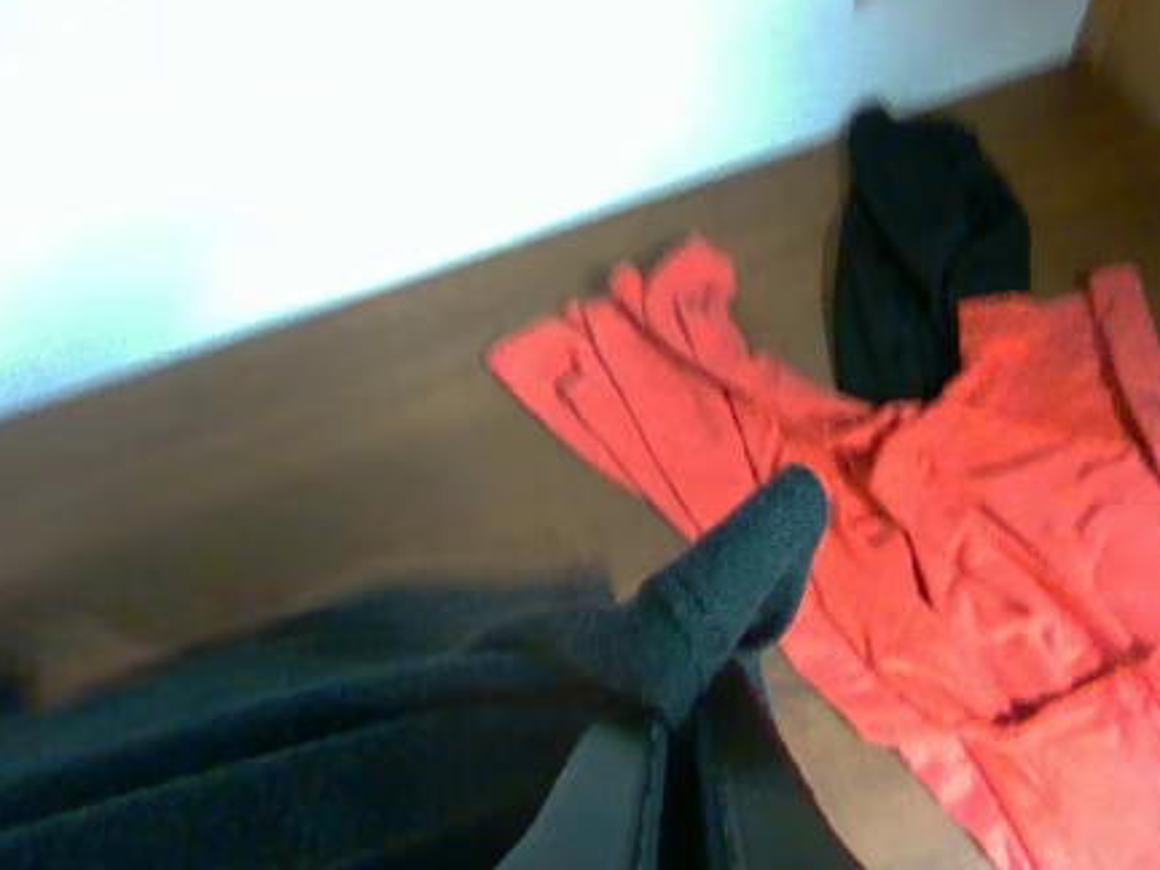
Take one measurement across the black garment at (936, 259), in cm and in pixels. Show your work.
True span ≈ 14.1 cm
Edges: (839, 251), (1029, 268)
Span in the image = sqrt((1029 - 839)^2 + (268 - 251)^2) = 191 px
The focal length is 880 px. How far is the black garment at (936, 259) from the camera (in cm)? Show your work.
Depth = focal length * true span / span in the image = 880 * 14.1 / 191 = 65.0 cm
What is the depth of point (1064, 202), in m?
0.697
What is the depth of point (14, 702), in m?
0.579
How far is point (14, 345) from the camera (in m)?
0.644
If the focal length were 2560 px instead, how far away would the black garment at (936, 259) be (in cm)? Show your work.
Depth = focal length * true span / span in the image = 2560 * 14.1 / 191 = 189.0 cm
